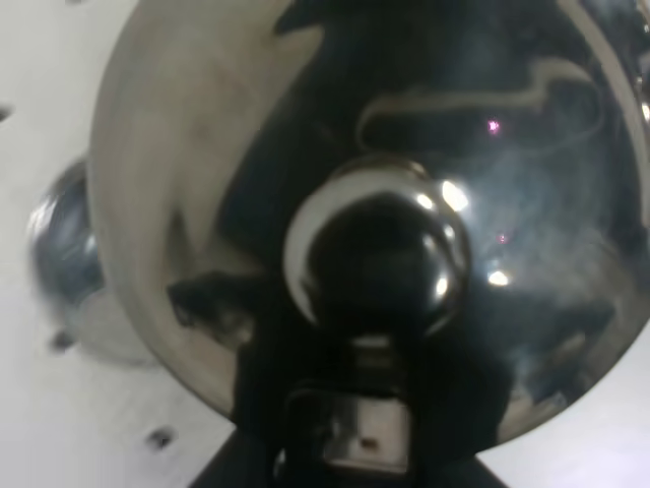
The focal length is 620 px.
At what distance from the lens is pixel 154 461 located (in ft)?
0.982

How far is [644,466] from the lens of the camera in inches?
9.96

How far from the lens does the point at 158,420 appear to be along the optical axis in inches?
11.65

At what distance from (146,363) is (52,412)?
0.198 ft

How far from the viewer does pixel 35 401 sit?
31.2 cm

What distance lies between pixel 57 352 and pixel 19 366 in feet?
0.078

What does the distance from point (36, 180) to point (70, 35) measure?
0.071m

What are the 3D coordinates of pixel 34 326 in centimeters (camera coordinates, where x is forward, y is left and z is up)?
(30.8, 14.3, -4.3)

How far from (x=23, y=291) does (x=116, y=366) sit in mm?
61

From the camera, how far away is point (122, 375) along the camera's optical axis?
0.977 feet

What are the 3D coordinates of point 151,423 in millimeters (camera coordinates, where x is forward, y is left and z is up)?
(297, 82, -87)

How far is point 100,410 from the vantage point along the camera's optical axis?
0.993ft

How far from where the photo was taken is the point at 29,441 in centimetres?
31.4

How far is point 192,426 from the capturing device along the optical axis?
29.2 centimetres

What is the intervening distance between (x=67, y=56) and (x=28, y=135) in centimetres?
4.4

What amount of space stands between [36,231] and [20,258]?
0.058ft

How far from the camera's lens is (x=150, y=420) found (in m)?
0.297

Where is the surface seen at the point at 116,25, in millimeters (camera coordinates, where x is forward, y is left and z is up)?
(282, 93, 97)
